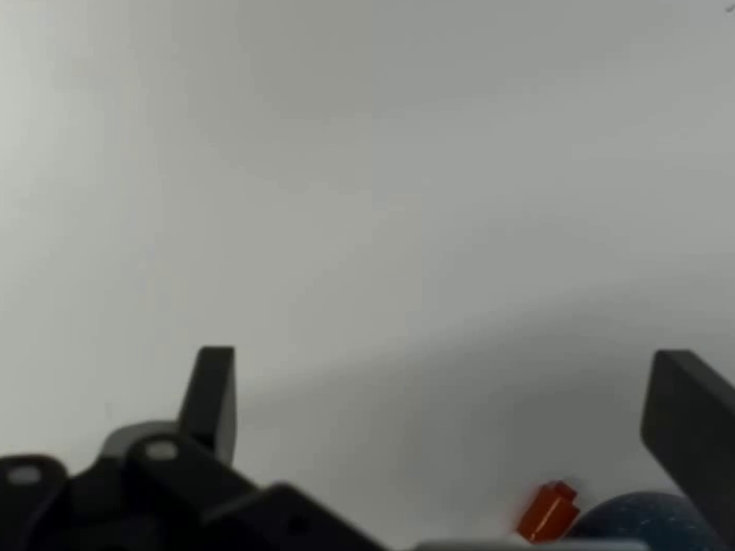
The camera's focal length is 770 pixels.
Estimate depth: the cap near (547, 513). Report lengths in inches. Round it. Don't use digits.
thirteen inches
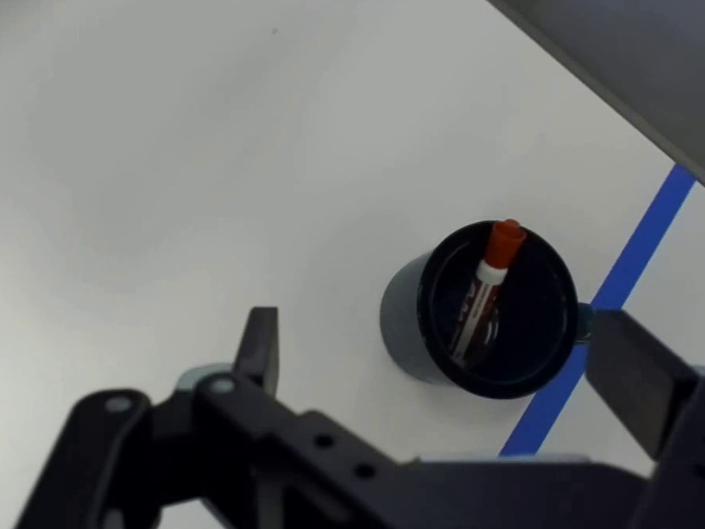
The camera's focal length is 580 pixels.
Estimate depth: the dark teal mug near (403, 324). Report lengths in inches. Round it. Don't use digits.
fourteen inches
